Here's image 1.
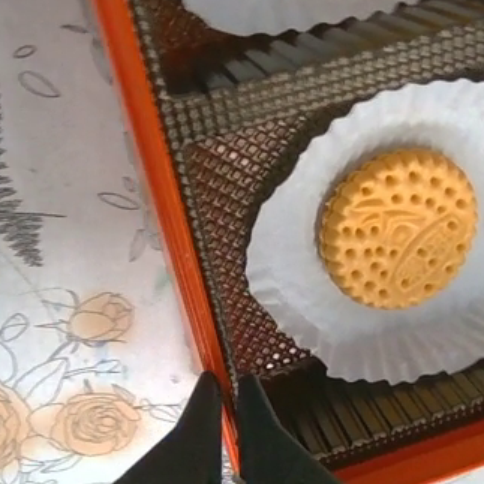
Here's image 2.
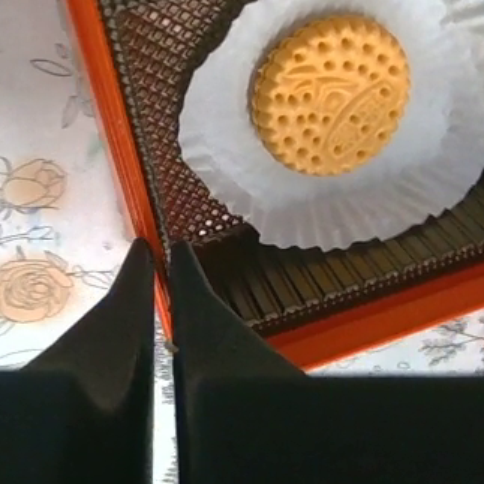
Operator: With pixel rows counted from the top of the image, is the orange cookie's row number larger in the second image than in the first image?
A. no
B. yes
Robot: A
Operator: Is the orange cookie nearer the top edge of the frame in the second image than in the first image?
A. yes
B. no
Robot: A
